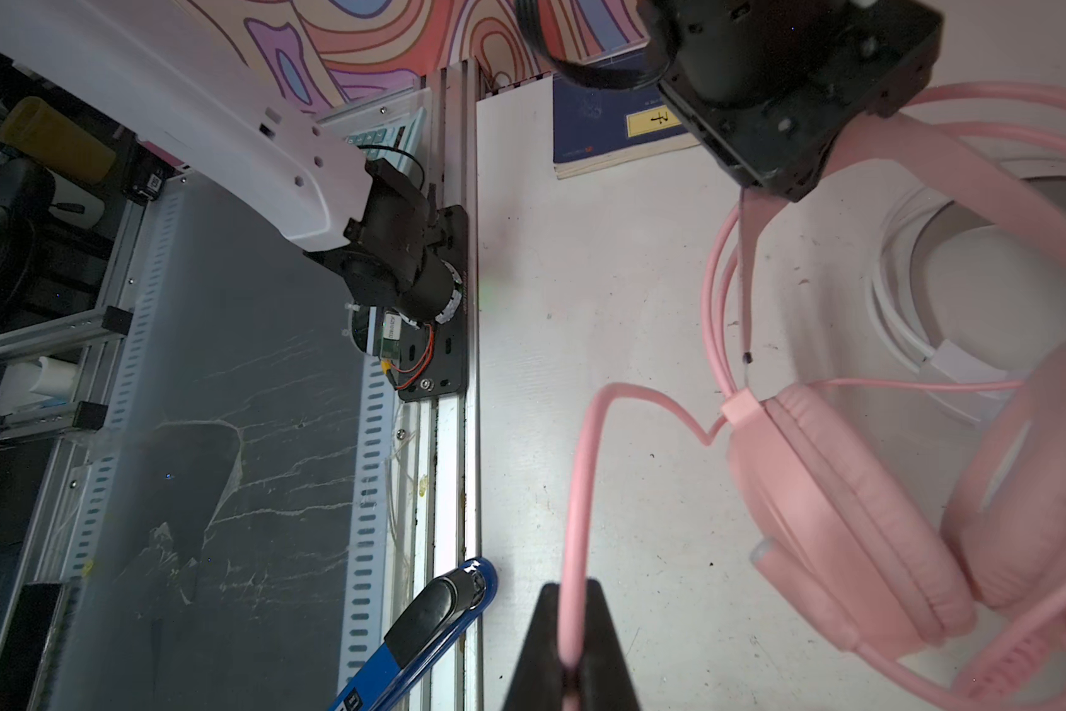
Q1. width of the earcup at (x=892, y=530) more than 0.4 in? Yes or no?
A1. Yes

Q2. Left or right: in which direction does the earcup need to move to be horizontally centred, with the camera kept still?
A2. Left

